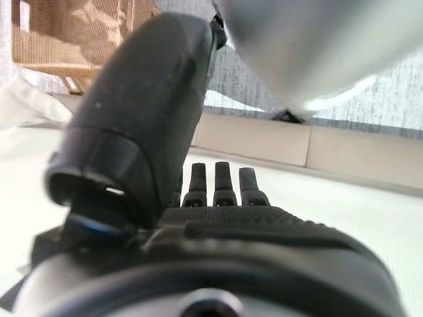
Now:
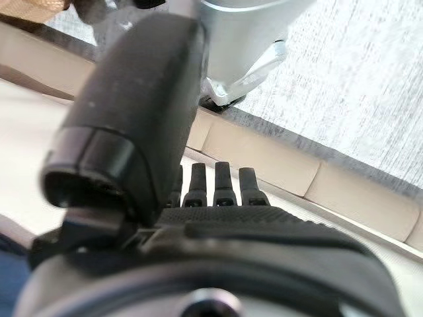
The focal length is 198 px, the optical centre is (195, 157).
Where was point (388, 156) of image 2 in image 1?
out of view
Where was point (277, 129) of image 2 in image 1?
[371, 128]
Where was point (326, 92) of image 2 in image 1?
[420, 75]
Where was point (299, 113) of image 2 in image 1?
[394, 105]
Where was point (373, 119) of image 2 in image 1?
out of view
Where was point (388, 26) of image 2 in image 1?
out of view
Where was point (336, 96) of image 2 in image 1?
out of view
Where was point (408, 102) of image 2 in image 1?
out of view
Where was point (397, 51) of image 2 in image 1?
out of view
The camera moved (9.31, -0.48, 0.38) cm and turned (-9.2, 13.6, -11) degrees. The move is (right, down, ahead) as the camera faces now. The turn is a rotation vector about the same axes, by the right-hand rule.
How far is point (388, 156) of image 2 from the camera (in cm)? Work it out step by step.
In image 1: out of view, so can't triangulate
Depth ≈ 53.4 cm
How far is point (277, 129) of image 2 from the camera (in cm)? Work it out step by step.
In image 1: (371, 128)
Lens distortion: small
With the camera's turn undone = (371, 128) rotated by (9.2, -13.6, 11) degrees = (308, 128)
Shift in x = 308 - 277 = 31 px
Pixels from centre = 308 - 195 = 113 px
Depth = (focal length * move right - pixels from centre * move ahead) / shift = (198 * 9.31 - 113 * 0.38) / 31 = (1843.38 - 42.94) / 31 = 1800.44 / 31 = 58.1 cm
